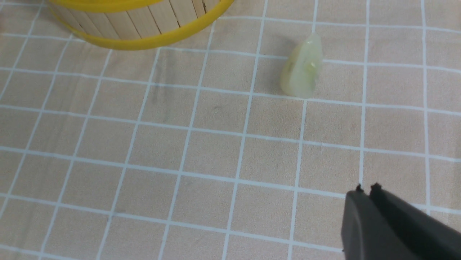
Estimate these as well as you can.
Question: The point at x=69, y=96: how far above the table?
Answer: Its height is 0.0 inches.

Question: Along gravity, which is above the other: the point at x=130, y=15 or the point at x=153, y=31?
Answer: The point at x=130, y=15 is higher.

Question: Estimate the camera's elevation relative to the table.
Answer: The camera is at 10.5 inches.

